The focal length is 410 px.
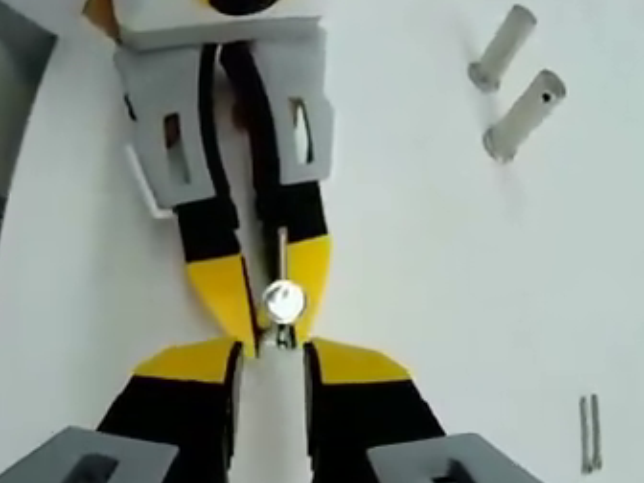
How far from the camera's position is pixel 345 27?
9.95 inches

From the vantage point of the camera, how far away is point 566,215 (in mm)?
236

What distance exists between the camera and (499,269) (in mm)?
212

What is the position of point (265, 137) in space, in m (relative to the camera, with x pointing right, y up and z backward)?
(-0.022, 0.041, -0.155)

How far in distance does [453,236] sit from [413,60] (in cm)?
12.7

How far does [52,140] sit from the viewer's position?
18.2 centimetres

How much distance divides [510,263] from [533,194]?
5.4 centimetres

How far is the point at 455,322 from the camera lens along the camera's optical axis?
0.196 metres

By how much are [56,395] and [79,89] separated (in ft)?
0.567

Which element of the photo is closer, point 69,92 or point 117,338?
point 117,338

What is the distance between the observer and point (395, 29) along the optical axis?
262mm

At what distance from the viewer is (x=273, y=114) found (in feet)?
0.483

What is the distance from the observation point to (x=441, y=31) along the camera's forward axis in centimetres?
27.3

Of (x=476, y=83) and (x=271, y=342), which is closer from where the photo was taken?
(x=271, y=342)

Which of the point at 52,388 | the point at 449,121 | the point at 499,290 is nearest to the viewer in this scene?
the point at 52,388

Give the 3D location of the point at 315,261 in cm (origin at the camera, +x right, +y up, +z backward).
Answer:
(-0.2, -0.8, -15.8)

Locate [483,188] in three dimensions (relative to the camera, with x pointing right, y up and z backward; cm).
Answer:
(9.7, 2.8, -22.8)

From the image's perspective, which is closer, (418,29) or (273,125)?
(273,125)

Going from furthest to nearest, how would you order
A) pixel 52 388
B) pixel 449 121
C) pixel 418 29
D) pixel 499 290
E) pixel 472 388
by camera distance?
pixel 418 29 > pixel 449 121 > pixel 499 290 > pixel 472 388 > pixel 52 388

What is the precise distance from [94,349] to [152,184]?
8.4cm

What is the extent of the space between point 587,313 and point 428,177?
13.9 centimetres

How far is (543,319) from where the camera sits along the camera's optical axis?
0.681 ft

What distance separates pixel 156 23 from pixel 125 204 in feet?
0.335
